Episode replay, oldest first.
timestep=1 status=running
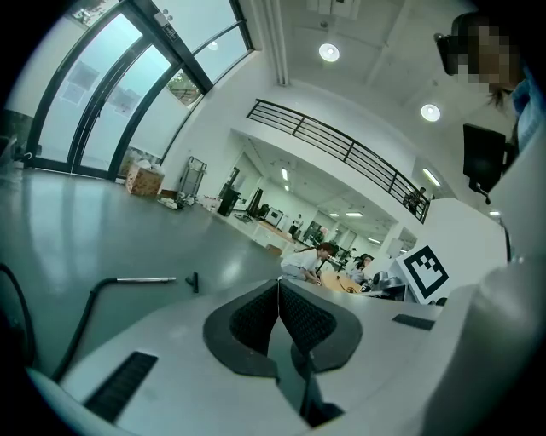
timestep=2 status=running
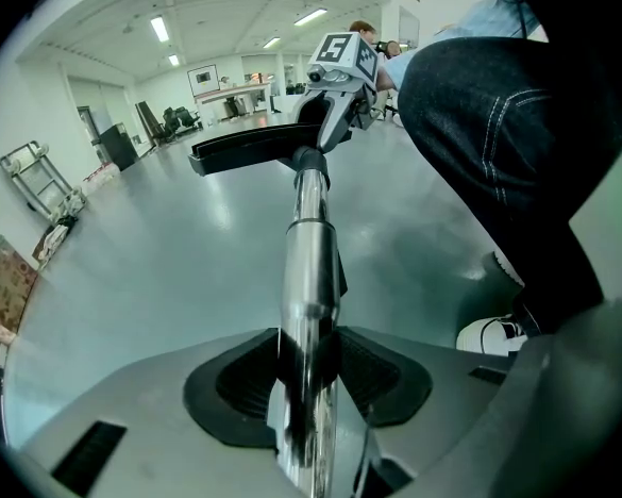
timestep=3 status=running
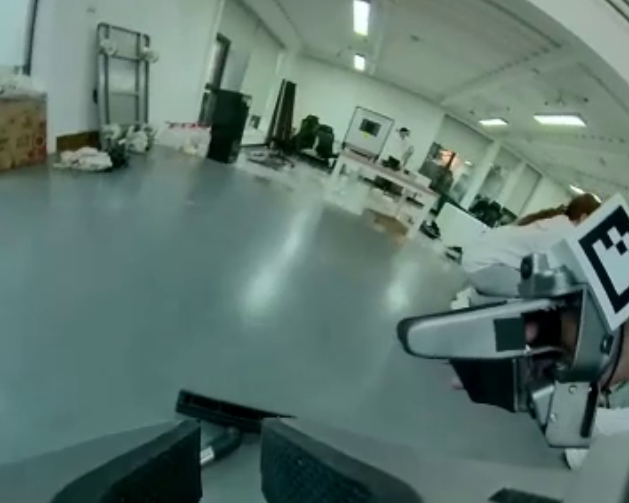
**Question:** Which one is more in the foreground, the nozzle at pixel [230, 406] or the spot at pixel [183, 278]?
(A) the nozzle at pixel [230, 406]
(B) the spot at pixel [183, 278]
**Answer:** A

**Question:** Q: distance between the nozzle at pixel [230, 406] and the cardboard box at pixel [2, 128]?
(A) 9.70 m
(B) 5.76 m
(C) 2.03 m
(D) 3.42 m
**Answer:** C

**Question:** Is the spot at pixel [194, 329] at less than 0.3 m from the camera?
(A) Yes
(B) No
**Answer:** B

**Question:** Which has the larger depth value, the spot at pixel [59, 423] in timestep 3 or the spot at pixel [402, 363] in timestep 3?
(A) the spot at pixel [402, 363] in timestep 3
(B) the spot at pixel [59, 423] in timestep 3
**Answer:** A

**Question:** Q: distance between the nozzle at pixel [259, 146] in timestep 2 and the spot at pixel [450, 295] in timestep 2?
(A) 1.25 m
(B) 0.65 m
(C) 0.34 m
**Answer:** C

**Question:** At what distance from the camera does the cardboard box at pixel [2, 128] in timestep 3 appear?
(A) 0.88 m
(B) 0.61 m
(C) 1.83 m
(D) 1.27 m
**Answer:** A

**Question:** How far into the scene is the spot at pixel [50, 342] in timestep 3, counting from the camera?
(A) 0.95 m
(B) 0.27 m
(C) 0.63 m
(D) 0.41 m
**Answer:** D

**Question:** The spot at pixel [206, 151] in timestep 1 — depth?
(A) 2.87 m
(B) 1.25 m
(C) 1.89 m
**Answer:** A

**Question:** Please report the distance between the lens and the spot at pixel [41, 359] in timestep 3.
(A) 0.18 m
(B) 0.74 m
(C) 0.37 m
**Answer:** C

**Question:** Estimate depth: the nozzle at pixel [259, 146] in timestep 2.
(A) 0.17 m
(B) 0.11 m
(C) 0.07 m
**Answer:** A

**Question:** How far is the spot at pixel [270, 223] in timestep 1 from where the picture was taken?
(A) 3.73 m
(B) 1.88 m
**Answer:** A

